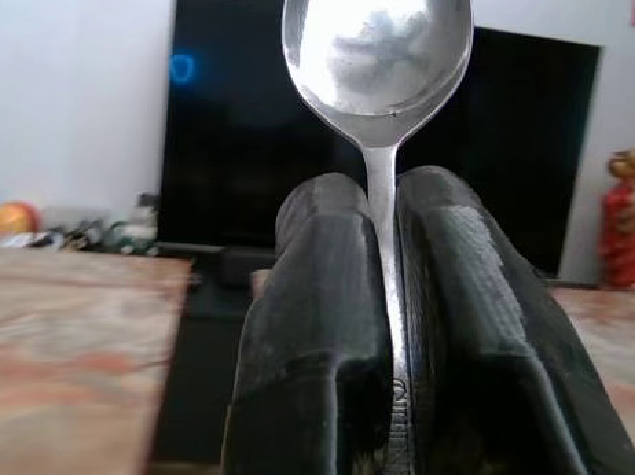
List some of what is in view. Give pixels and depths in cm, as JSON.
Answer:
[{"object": "spoon bowl", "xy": [378, 10], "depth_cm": 11.2}]

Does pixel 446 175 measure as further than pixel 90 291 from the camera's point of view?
No

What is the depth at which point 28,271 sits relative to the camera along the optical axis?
2.785ft

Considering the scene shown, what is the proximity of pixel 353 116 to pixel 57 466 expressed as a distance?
402 millimetres

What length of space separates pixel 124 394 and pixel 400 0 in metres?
0.487

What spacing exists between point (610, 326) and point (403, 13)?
95.9 cm

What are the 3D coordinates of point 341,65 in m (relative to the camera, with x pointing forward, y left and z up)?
(0.112, -0.005, 0.035)

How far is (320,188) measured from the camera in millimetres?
92

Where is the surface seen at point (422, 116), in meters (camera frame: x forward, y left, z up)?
(0.111, -0.021, 0.024)

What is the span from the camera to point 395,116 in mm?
110

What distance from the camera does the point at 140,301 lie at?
79.6 centimetres

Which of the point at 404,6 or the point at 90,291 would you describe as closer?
the point at 404,6

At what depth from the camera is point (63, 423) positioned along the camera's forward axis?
45.7cm

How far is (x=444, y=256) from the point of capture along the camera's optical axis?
0.234 ft

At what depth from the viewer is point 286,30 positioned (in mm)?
114

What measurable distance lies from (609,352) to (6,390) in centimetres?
77.4

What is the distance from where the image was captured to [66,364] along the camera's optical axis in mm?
551
